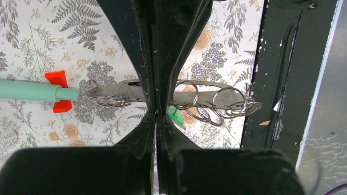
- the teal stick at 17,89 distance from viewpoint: 13.1 inches
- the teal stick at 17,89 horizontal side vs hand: left
